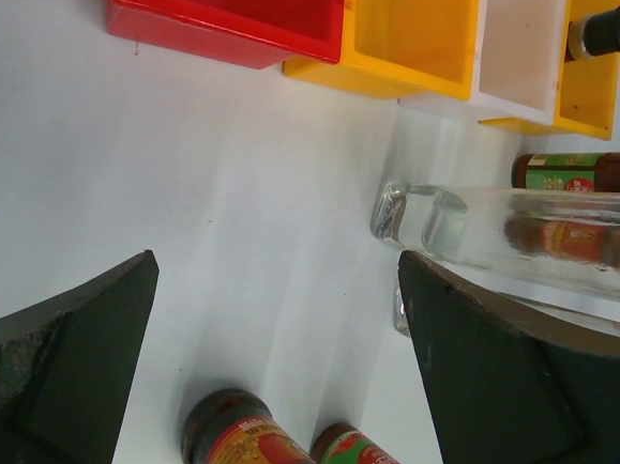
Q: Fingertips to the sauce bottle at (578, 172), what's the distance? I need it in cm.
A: 40.9 centimeters.
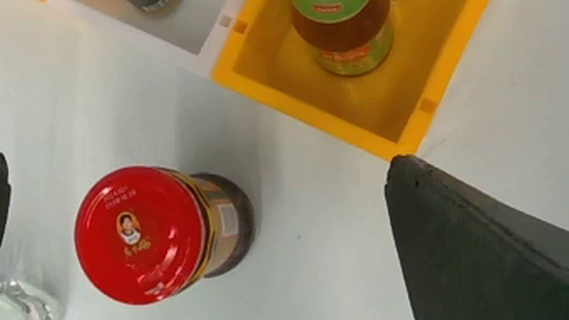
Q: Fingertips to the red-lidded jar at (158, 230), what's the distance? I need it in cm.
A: 16.8 centimeters.
